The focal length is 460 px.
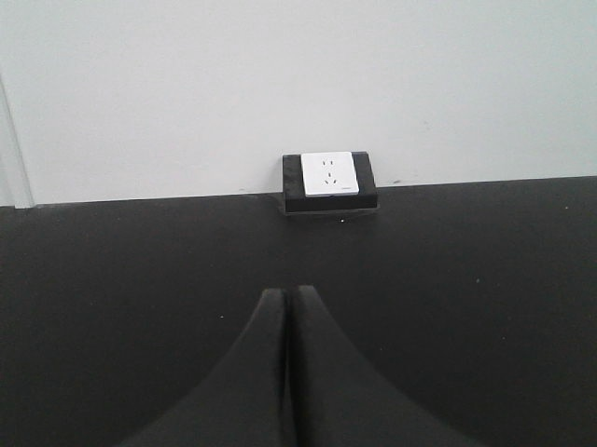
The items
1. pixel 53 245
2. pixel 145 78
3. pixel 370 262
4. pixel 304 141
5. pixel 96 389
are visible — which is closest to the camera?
pixel 96 389

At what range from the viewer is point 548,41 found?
72.1 centimetres

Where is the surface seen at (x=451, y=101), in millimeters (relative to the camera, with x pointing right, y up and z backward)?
(272, 166, -754)

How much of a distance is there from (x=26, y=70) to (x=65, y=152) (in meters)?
0.134

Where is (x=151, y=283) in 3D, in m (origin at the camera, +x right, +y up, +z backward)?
(-0.159, -0.095, -0.552)

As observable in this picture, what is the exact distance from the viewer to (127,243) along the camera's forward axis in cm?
64.5

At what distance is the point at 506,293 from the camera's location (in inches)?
20.02

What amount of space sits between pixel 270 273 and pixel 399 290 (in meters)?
0.154

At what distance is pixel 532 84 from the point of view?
0.749 metres

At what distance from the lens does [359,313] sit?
1.589 ft

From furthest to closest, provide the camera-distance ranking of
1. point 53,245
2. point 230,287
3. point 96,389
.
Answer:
point 53,245 > point 230,287 > point 96,389

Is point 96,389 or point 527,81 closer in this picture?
point 96,389

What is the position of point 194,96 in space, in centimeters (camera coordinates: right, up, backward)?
(-14.3, 17.0, -72.8)

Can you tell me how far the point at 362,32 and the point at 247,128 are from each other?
231mm

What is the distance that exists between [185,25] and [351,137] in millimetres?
312

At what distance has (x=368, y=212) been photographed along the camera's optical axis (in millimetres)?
711

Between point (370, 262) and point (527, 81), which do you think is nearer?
point (370, 262)

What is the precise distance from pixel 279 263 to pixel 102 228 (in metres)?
0.289

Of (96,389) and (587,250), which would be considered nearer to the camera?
(96,389)

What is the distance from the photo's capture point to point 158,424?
63 millimetres

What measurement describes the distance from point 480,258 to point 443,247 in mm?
48

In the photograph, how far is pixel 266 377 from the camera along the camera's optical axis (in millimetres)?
76

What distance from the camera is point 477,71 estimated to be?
0.735 m
